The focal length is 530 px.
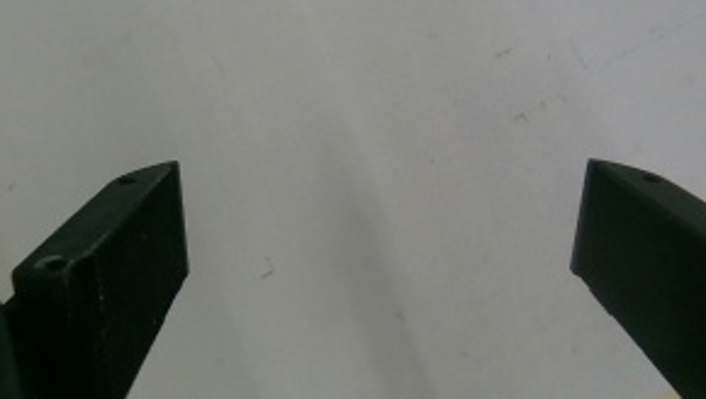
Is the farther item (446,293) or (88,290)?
(446,293)

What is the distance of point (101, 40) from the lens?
21.0 cm

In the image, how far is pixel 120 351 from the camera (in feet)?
0.246

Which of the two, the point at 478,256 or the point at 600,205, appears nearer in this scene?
the point at 600,205

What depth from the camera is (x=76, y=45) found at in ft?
0.689

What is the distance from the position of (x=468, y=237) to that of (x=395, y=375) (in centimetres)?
5.9

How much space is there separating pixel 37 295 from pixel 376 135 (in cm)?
15.8

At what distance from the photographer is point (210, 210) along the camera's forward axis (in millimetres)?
206

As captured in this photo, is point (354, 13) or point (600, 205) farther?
point (354, 13)

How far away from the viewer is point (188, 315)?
20.3cm

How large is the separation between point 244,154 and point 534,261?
0.120 metres

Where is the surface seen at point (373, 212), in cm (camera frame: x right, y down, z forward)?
(0.8, 0.5, 20.8)

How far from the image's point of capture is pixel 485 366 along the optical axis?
20.5cm

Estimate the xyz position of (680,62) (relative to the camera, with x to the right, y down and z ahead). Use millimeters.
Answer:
(134, -56, 217)

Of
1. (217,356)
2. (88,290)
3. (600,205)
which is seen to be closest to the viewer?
(88,290)

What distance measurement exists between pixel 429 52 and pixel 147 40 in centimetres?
11.6

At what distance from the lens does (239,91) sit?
0.689ft

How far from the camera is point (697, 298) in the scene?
0.076 metres

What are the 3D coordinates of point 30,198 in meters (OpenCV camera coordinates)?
(-0.128, 0.000, 0.205)

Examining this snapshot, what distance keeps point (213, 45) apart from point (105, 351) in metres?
0.165

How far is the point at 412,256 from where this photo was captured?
0.680ft

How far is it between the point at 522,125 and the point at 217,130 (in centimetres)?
12.2

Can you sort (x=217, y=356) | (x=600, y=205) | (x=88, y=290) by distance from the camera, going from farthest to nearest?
(x=217, y=356)
(x=600, y=205)
(x=88, y=290)
